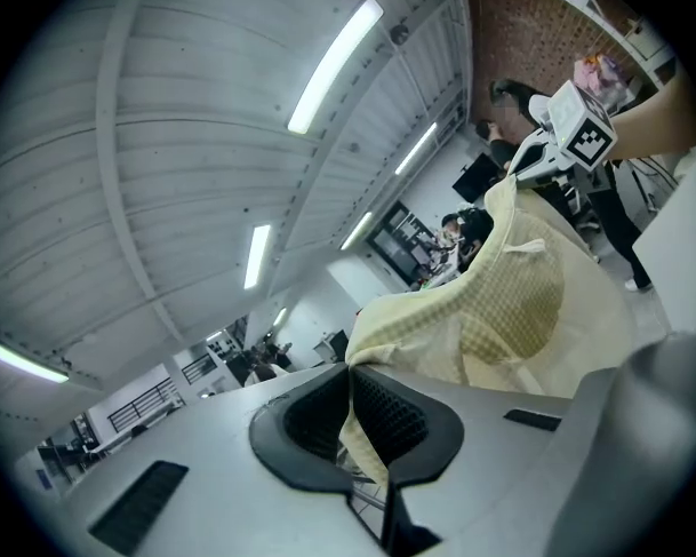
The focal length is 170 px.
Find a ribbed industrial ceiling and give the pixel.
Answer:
(149,160)

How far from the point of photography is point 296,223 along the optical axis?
257.3 cm

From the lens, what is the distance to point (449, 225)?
226.9cm

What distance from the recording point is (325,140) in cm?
176.1

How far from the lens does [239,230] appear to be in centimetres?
208.3

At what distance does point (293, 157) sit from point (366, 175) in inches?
73.24

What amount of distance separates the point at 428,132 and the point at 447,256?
2.291m

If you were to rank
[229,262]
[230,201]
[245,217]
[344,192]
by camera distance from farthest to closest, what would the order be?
[344,192], [229,262], [245,217], [230,201]

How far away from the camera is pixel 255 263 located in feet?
7.150

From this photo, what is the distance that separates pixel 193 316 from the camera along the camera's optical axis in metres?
2.577

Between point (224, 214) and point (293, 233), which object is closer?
point (224, 214)

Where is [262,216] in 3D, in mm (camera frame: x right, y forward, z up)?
(-1195, 2207, 862)

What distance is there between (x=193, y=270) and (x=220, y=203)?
1.065 metres

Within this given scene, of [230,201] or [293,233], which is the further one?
[293,233]

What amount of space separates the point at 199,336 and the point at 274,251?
7.717 feet

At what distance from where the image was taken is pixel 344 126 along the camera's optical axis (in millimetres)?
1580

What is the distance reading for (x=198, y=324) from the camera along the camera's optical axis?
9.399 ft

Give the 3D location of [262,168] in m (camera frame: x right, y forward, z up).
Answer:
(-0.943, 1.611, 1.208)
